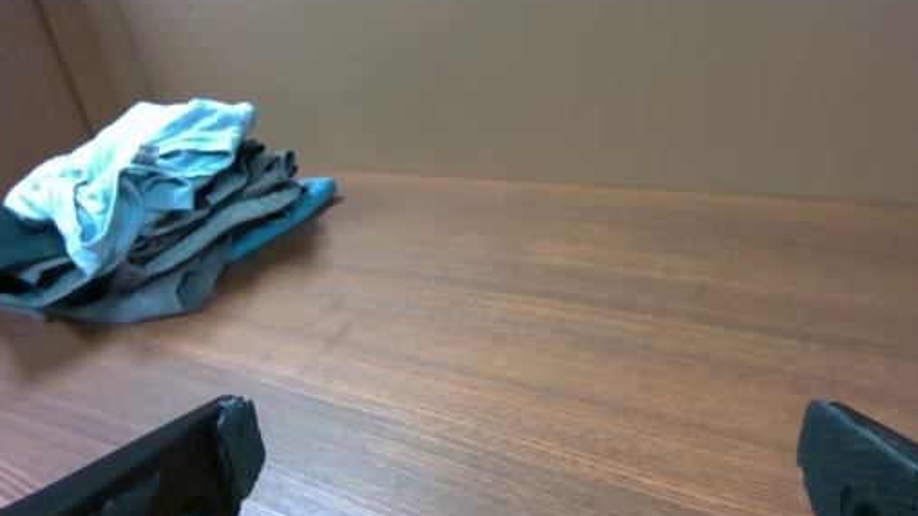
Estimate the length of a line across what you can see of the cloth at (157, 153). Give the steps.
True span ≈ 17.2 cm
Endpoints: (60, 229), (220, 104)
Span in the image = √((220 − 60)² + (229 − 104)²) = 203 px
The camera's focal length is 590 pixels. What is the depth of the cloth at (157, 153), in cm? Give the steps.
Depth = focal length × true span ÷ span in the image = 590 × 17.2 ÷ 203 = 50.0 cm
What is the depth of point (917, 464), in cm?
7.0
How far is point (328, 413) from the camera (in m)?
0.380
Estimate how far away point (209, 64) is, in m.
0.857
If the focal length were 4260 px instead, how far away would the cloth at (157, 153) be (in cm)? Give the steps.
Depth = focal length × true span ÷ span in the image = 4260 × 17.2 ÷ 203 = 360.9 cm
